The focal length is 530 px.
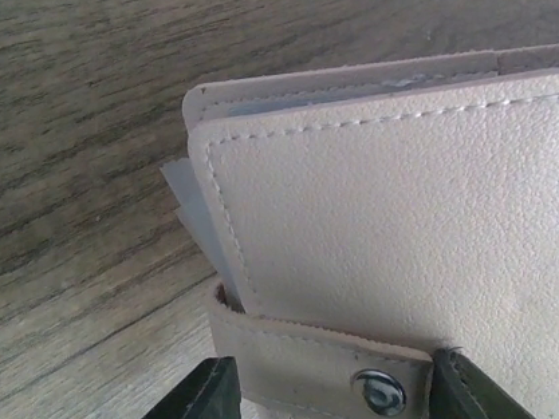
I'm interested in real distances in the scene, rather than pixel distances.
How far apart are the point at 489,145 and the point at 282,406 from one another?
2.39 inches

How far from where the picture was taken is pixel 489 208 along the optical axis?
7.4 cm

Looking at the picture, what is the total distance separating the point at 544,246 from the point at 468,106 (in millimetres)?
25

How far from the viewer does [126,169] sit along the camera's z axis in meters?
0.182

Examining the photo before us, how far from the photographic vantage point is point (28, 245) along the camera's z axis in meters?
0.166

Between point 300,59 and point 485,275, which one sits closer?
point 485,275

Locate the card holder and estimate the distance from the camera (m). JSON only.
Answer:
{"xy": [460, 205], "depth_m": 0.075}

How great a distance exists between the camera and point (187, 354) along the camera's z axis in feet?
0.609

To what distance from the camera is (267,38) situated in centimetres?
21.5

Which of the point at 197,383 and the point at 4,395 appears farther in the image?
the point at 4,395

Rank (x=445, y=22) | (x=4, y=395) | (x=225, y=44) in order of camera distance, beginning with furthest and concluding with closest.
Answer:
(x=445, y=22), (x=225, y=44), (x=4, y=395)

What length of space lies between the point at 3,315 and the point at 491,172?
146 millimetres

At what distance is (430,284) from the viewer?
0.267ft

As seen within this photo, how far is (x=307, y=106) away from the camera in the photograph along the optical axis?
0.259 feet

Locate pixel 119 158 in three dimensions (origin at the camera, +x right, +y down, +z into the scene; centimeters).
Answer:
(-5.3, -1.7, 18.1)

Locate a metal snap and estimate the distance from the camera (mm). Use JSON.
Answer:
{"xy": [380, 392], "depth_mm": 86}

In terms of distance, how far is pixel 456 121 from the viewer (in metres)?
0.070

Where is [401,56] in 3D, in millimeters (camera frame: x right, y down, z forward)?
(60, -75, 252)

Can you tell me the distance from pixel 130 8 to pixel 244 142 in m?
0.130
